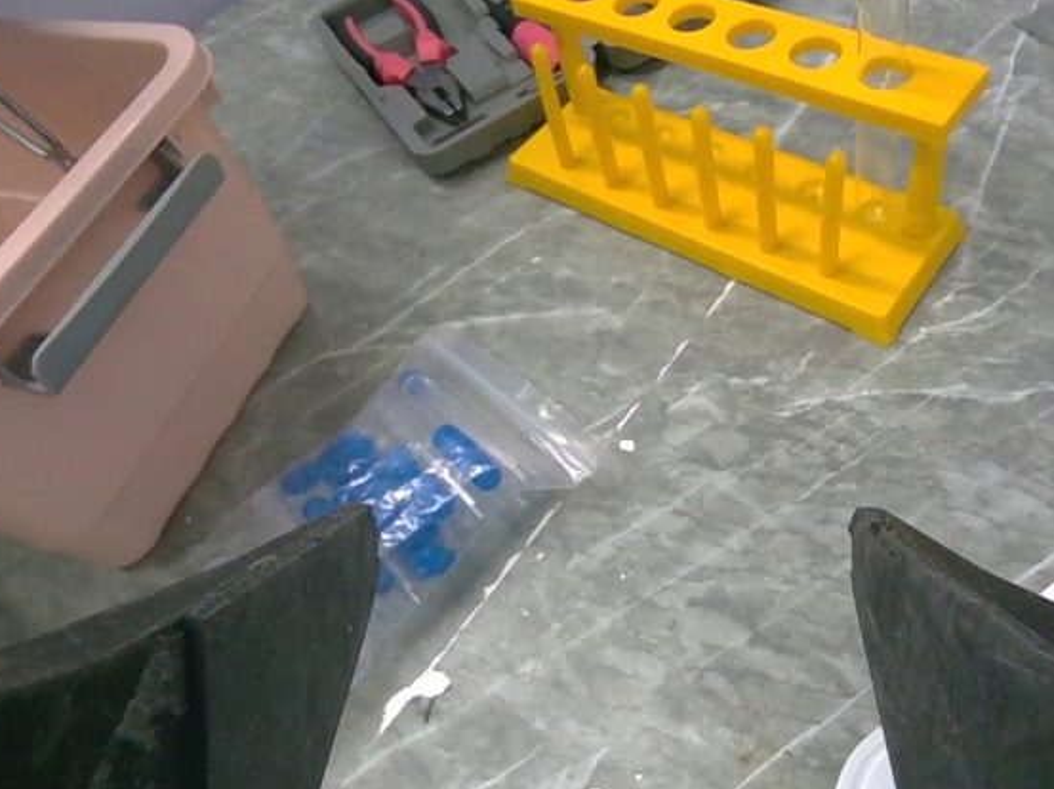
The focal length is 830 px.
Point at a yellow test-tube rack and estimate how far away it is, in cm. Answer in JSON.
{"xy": [837, 242], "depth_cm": 36.1}
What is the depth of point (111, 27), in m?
0.34
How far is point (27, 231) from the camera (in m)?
0.28
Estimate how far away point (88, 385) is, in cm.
31.4
